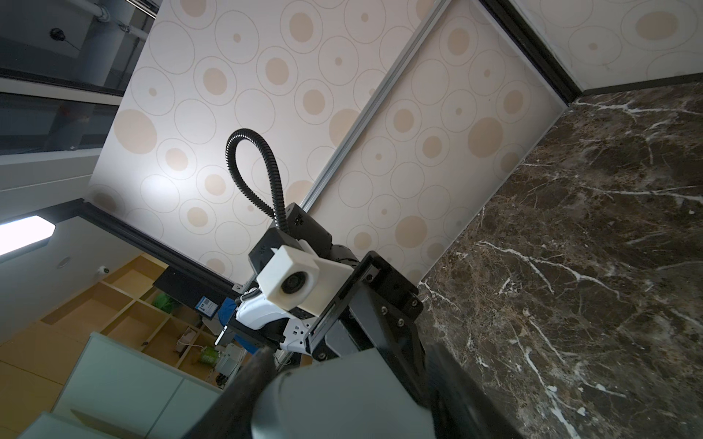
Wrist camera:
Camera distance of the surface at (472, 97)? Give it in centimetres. Roughly 68.5 cm from the viewpoint.
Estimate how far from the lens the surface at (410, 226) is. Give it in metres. About 0.784 m from the camera.
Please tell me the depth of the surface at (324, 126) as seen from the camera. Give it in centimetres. 68.3 cm.
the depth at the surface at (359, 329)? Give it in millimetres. It's 200 mm away.
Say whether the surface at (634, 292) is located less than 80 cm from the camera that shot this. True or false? True.
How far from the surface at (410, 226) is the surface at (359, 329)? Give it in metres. Just about 0.614 m.
